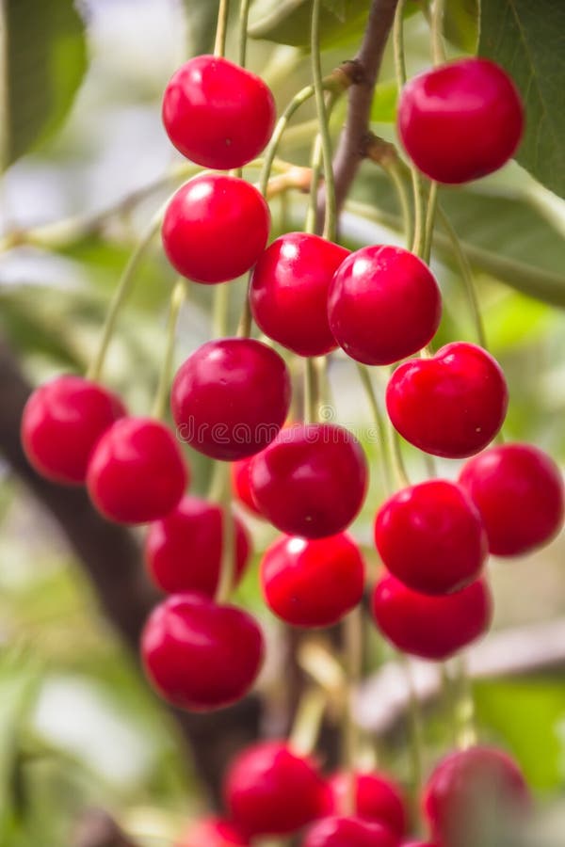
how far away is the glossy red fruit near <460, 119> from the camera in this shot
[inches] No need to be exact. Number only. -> 10
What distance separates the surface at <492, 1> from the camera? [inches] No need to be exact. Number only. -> 11
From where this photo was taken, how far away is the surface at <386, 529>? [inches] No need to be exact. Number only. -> 12
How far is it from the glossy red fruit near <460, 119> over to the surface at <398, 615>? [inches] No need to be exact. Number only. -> 4
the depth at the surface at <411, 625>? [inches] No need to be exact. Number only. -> 12
